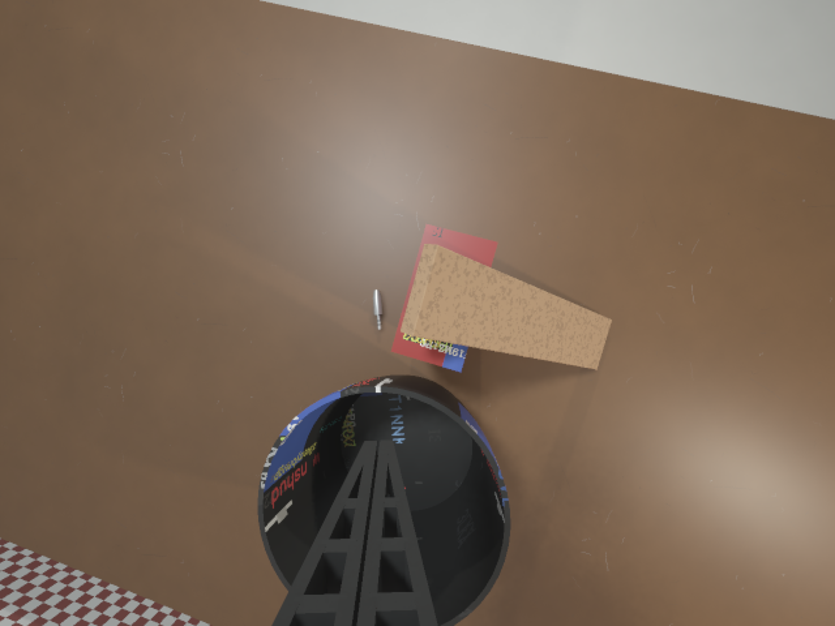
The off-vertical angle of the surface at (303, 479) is 7 deg.
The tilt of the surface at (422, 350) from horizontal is 0 deg.
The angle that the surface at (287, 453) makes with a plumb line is 4 deg.
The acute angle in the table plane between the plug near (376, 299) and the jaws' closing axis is 86 deg.
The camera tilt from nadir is 6 deg.
